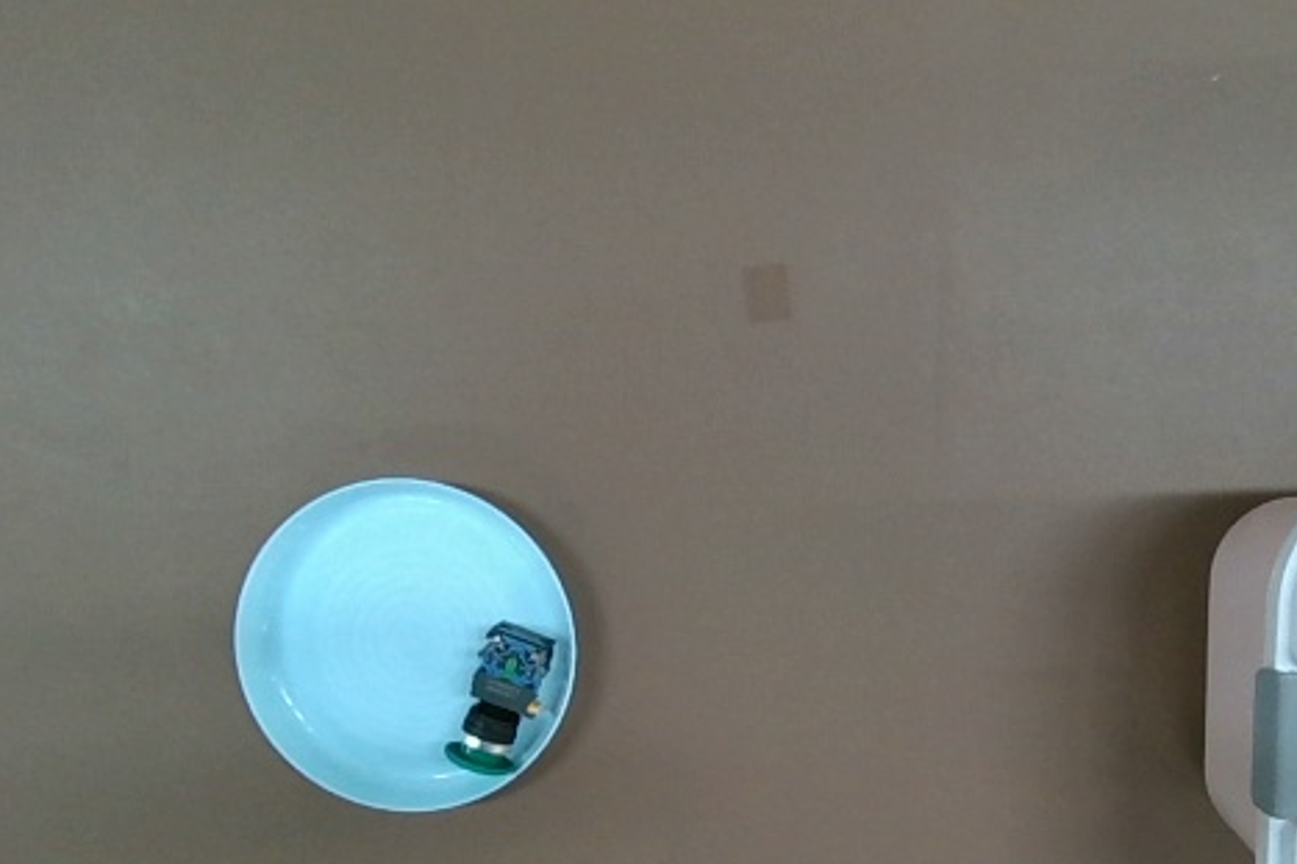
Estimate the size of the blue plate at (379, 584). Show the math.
Physical span ≈ 18.6 cm
Opposite edges: (283, 524), (527, 767)
Span in the image = √((527 - 283)² + (767 - 524)²) = 344 px
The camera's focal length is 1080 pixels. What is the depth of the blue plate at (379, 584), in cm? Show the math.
Distance = focal length · physical span / span in the image = 1080 · 18.6 / 344 = 58.4 cm
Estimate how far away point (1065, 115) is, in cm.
56.5
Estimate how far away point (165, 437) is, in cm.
58.4
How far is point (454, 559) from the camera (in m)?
0.592
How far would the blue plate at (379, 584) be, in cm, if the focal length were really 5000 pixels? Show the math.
Distance = focal length · physical span / span in the image = 5000 · 18.6 / 344 = 270.3 cm
